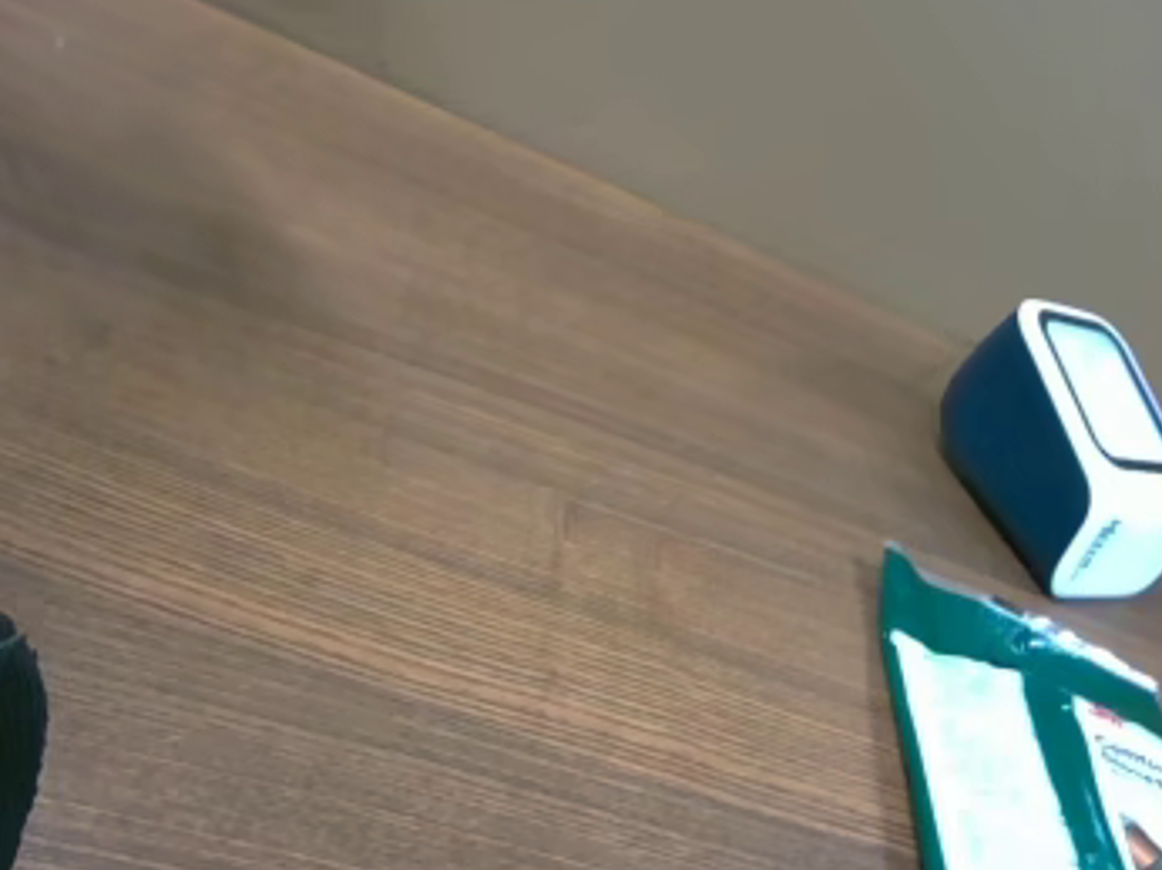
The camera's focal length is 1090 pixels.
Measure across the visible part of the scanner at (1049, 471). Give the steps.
Actual size ≈ 10.2 cm
Opposite edges: (987, 518), (1154, 393)
Apparent size = √((1154 - 987)² + (518 - 393)²) = 209 px
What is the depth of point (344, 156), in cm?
51.6
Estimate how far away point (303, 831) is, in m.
0.248
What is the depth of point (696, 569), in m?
0.388
